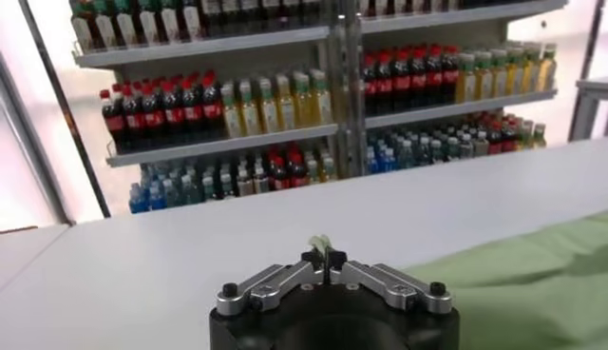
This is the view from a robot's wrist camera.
depth reading for the surface at (566, 77): 194.8 cm.
the green fabric seen at (541, 275) range from camera: 29.9 cm.
the surface at (254, 112) → the surface at (455, 83) length: 83.4 cm.
the surface at (254, 112) distance from lens: 119.4 cm.
the surface at (364, 172) depth value: 124.8 cm.
